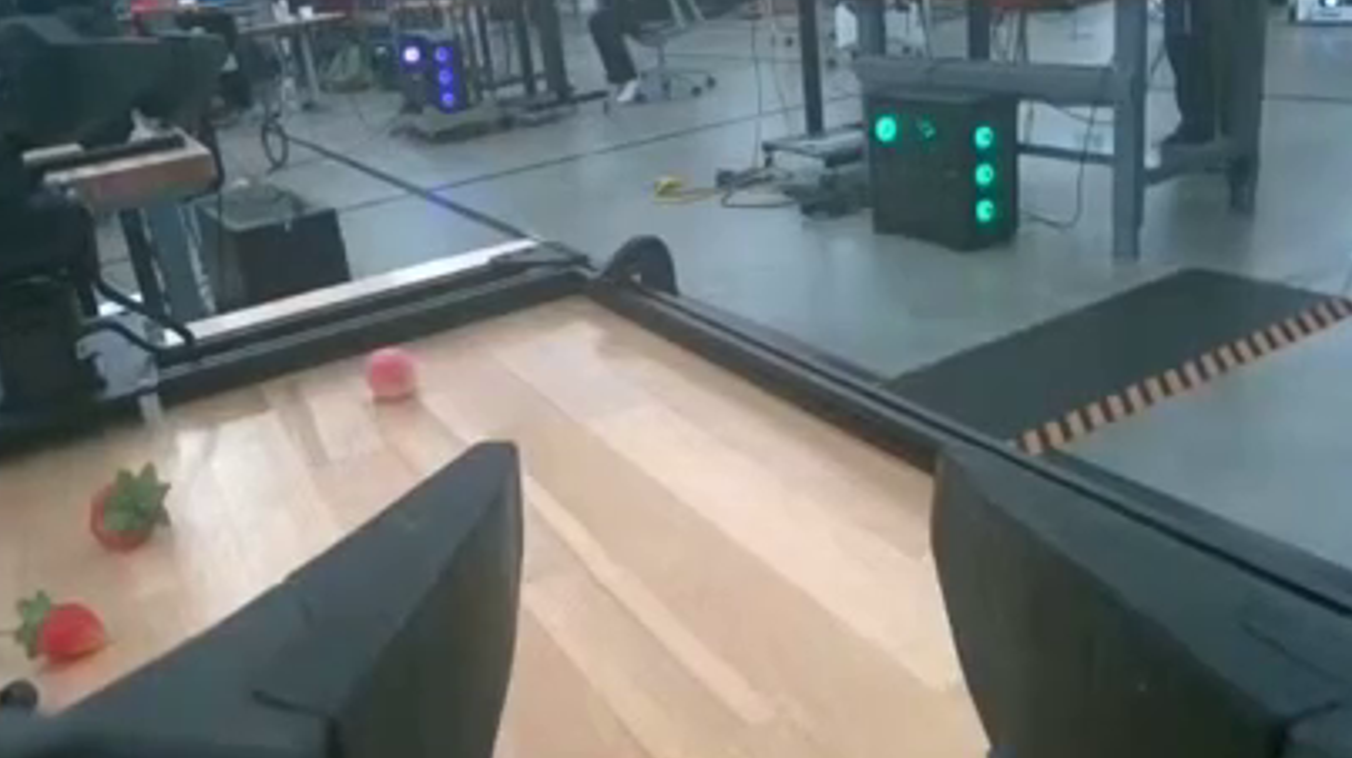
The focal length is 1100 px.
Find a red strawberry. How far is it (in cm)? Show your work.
Position in the image: (62, 632)
Opposite edges: (22, 620), (102, 646)
Size in pixels = √((102 - 22)² + (646 - 620)²) = 84 px
Real size ≈ 3.5 cm
Depth = focal length · real size / size in pixels = 1100 · 3.5 / 84 = 45.8 cm
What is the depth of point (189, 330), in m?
0.76
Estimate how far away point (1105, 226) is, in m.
3.46
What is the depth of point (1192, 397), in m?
2.51
